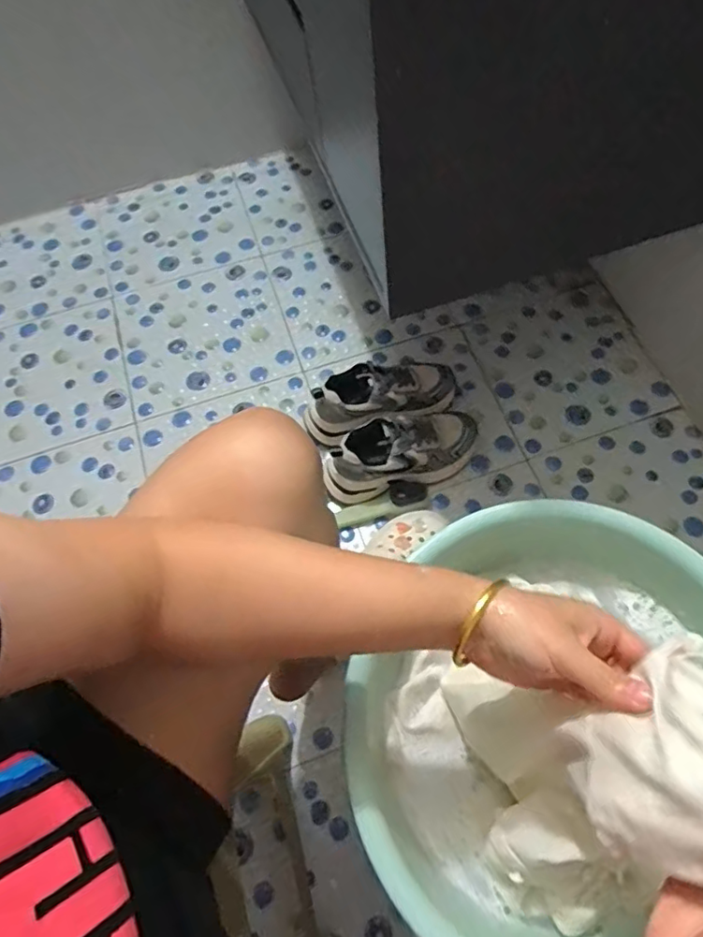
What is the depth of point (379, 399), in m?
0.88
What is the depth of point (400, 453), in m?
0.84
